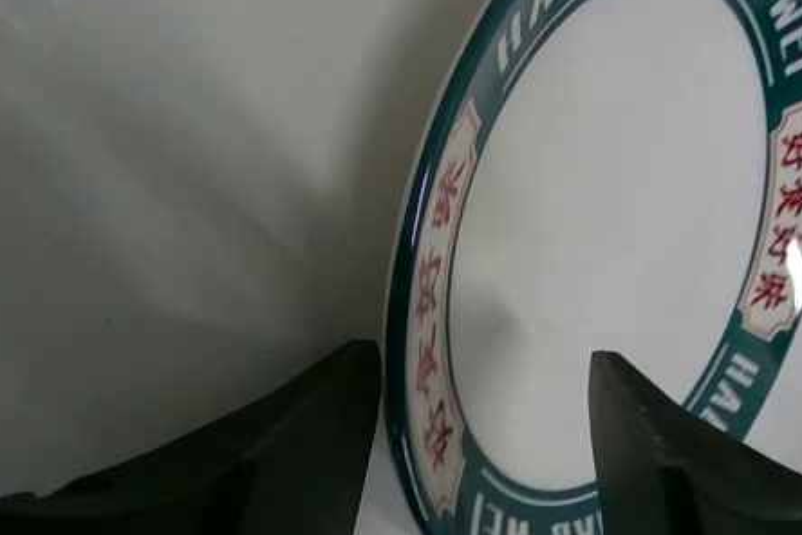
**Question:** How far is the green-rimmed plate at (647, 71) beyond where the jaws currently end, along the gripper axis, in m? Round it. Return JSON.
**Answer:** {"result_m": 0.09}

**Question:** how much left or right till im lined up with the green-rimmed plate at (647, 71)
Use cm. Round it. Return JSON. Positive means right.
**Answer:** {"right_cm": 4}

